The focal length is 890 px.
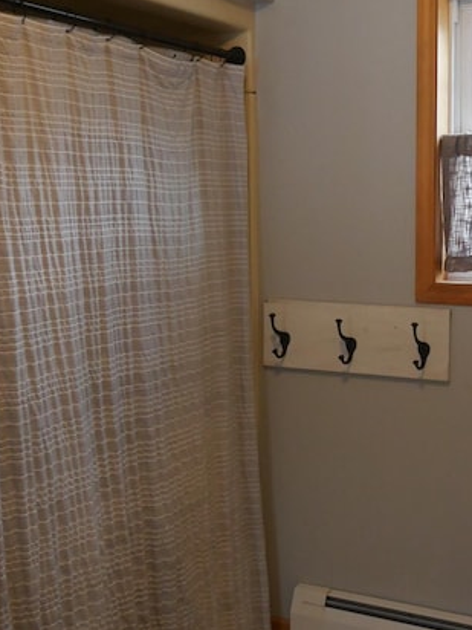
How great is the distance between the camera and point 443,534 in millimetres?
2788

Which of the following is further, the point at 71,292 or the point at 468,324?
the point at 468,324

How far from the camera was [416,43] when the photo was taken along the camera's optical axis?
8.73 ft

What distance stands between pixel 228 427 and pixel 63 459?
2.41 ft

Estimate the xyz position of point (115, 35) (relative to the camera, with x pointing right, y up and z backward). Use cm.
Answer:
(-32, 74, -237)

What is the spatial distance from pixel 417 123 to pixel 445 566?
4.55 ft

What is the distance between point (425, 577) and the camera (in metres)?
2.84

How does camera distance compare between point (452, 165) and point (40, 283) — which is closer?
point (40, 283)

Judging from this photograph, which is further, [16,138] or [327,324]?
[327,324]

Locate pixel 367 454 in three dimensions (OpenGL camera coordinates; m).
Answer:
(0.43, -0.45, -2.88)

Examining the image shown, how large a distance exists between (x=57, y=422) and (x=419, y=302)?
118 cm

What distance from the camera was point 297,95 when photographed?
288 cm

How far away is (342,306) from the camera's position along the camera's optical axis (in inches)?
113

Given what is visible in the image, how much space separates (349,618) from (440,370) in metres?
0.86

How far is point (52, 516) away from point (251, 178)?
4.30 feet

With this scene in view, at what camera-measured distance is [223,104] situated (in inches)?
109

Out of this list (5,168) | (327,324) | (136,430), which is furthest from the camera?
(327,324)

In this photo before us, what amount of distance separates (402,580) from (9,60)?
6.43 ft

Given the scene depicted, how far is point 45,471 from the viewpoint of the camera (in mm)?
2143

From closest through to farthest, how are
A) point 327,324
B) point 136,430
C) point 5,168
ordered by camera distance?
point 5,168 < point 136,430 < point 327,324

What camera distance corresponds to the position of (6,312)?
2048 mm

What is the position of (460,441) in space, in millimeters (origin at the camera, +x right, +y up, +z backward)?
(694, -388, -2726)

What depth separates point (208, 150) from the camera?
8.95ft
